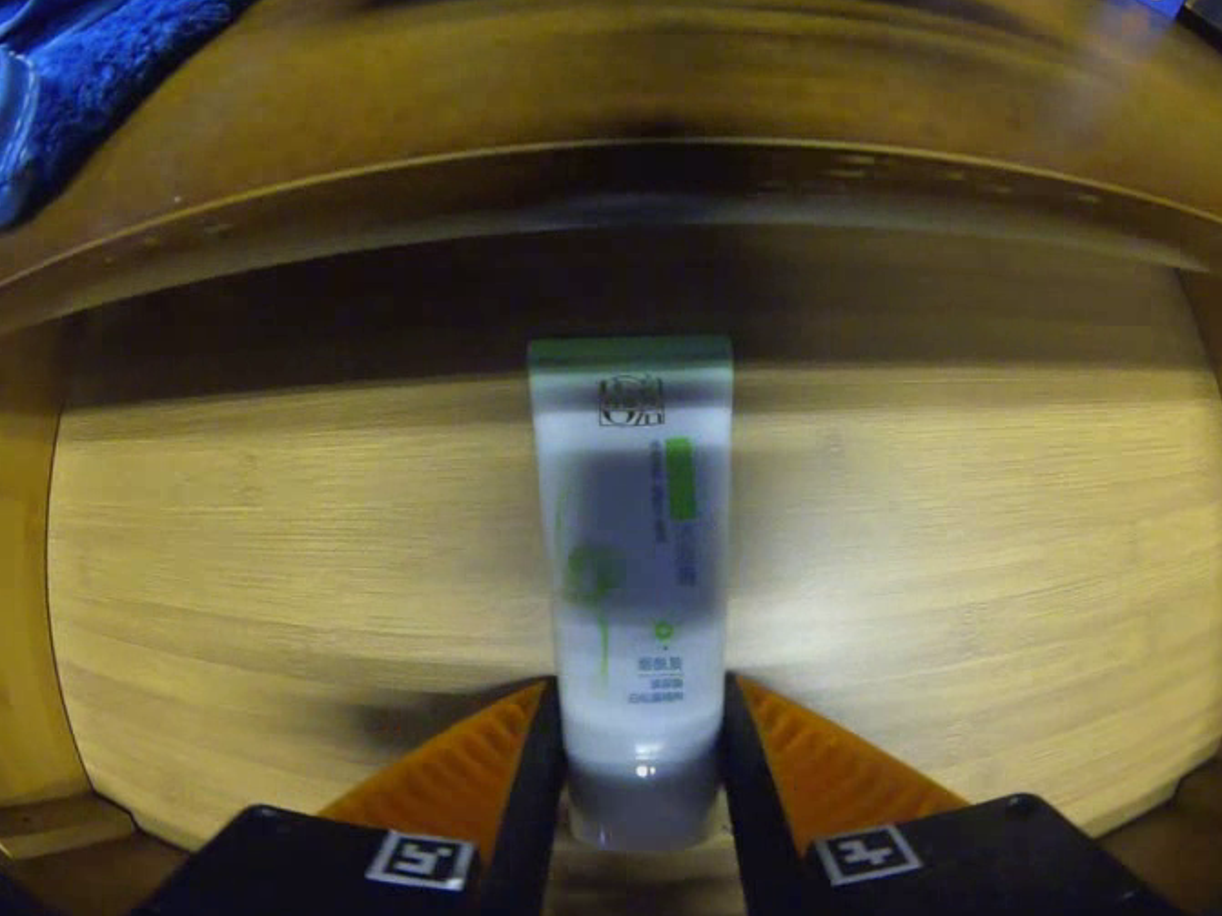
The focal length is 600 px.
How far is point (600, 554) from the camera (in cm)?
10.3
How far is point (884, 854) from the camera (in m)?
0.056
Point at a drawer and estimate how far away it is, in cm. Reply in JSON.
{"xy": [226, 576], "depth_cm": 12.2}
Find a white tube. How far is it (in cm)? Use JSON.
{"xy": [632, 554], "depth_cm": 10.3}
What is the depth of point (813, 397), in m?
0.124
